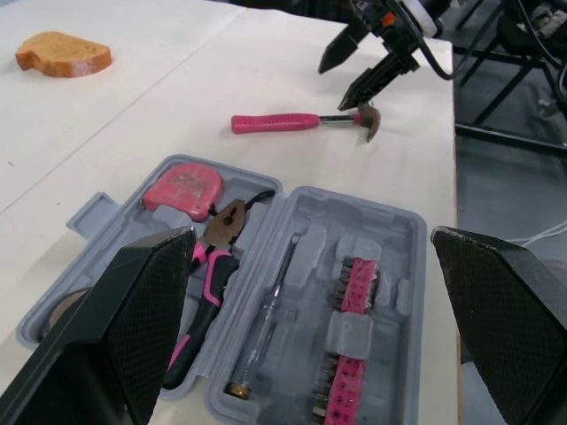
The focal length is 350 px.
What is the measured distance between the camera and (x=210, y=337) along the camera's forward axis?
223 millimetres

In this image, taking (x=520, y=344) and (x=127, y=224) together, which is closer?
(x=520, y=344)

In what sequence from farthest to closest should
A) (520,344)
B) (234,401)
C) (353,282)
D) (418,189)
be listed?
(418,189) → (353,282) → (234,401) → (520,344)

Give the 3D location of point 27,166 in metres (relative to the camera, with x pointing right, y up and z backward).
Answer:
(-0.262, 0.046, -0.352)

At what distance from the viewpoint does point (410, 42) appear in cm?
33.1

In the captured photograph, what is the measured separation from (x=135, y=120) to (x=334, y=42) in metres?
0.247

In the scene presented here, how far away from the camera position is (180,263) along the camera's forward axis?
89 mm

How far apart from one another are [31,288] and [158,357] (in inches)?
9.52

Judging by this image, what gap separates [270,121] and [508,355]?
1.196 feet

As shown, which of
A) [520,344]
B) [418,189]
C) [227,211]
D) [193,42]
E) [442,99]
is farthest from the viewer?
[193,42]

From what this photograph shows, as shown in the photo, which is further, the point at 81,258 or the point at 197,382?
the point at 81,258

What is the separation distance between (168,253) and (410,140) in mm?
383

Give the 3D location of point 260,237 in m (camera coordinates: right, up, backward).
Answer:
(-0.019, -0.021, -0.279)

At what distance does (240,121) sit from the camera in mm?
397

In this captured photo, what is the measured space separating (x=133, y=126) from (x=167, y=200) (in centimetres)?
16.0

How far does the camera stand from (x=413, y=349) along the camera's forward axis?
22.6 cm

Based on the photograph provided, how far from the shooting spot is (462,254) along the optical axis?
0.089 meters

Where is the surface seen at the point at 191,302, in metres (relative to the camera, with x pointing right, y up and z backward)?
(-0.066, -0.064, -0.247)

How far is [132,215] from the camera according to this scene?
29.2 cm

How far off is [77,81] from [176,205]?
316 millimetres

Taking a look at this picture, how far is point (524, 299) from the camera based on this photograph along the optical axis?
6.5 cm

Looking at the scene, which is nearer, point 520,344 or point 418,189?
point 520,344

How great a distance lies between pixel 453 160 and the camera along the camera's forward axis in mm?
387
